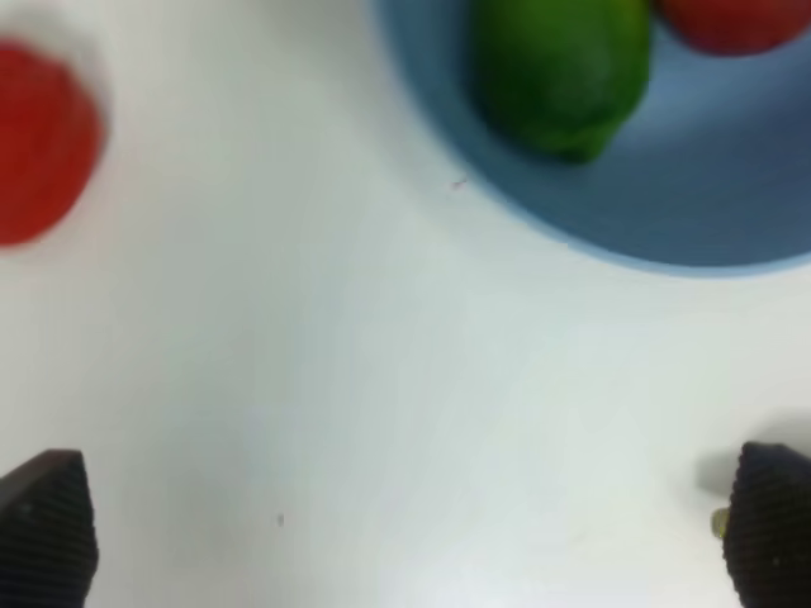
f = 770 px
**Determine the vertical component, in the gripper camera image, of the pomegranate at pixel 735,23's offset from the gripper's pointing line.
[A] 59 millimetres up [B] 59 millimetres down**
[A] 59 millimetres up

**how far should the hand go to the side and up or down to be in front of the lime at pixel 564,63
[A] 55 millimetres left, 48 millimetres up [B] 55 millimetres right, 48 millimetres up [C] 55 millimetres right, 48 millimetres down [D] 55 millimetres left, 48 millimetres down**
[B] 55 millimetres right, 48 millimetres up

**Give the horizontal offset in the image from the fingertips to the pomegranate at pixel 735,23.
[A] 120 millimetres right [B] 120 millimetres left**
[A] 120 millimetres right

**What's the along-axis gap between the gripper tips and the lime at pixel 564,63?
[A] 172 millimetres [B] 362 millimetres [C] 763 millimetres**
[A] 172 millimetres

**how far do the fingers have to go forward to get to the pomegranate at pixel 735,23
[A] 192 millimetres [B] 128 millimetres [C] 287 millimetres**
[A] 192 millimetres

